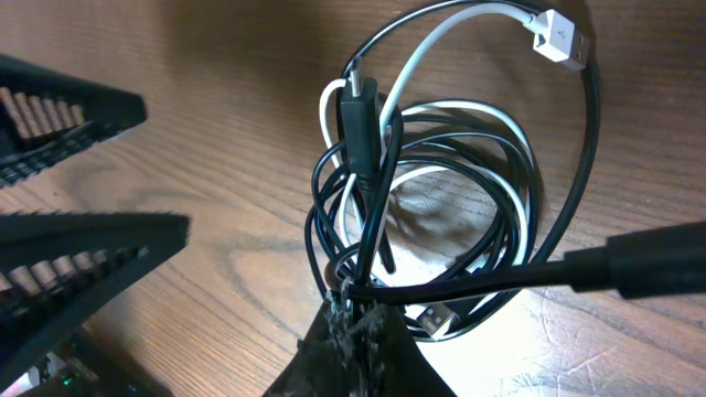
[request] depth of the spot at [105, 193]
Use cm. Format: JSON
[reply] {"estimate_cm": 32.1}
[request] Find the distance between the spot at [670, 202] and the spot at [105, 193]. Use cm. Format: JSON
[reply] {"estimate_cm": 39.1}
[request] How far away from the viewer does the spot at [430, 77] sit in cm? Format: JSON
[reply] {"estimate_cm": 17.1}
[request] I'd like to know the distance between the spot at [243, 309] and the spot at [360, 143]. Use cm. Format: JSON
[reply] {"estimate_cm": 19.4}
[request] Quick one: depth of the spot at [360, 143] in cm? Format: JSON
[reply] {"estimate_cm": 11.2}
[request] How far is the spot at [243, 309] beyond the spot at [558, 312] as seen from the camera in cm? Format: JSON
[reply] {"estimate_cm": 9.8}
[request] From where this photo was taken, how far away is the spot at [670, 202] in cm? Format: JSON
[reply] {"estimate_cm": 13.6}
[request] I want to know how far the spot at [558, 312] is from the spot at [430, 77]. Use cm. Format: JSON
[reply] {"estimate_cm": 12.3}
